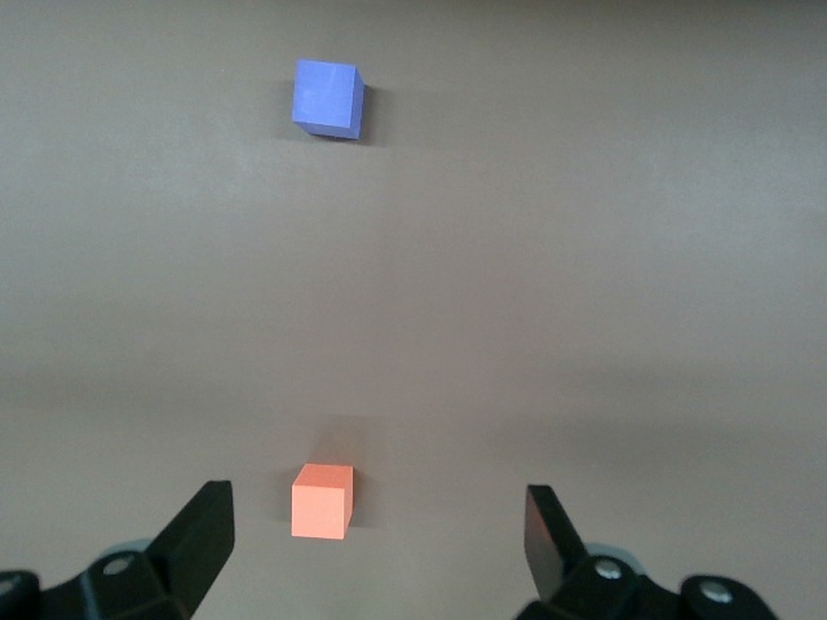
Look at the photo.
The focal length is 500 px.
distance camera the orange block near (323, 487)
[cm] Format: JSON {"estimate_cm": 56.5}
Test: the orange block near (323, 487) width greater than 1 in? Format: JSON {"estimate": true}
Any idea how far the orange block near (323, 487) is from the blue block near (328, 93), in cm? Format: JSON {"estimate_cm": 42.5}
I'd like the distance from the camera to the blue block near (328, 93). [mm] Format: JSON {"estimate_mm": 503}
